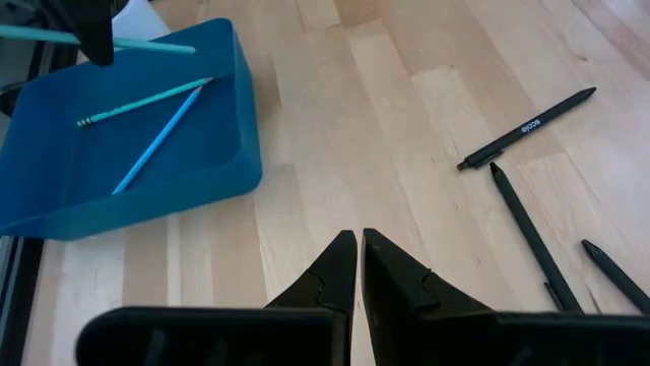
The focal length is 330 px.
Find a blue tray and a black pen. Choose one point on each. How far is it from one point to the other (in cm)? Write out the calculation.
Blue tray: pixel (66, 163), depth ~ 39.0 cm
Black pen: pixel (491, 150), depth ~ 28.8 cm
Gap in the image plane ~ 45.7 cm
Depth gap = 39.0 - 28.8 = 10.2 cm
Total distance = sqrt(gap in the image plane**2 + depth gap**2) = sqrt(45.7**2 + 10.2**2) = 46.8 cm
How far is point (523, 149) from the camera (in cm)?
29.0
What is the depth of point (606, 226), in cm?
25.1
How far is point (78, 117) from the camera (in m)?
0.411
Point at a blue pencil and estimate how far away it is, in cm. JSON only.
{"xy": [193, 97], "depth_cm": 39.0}
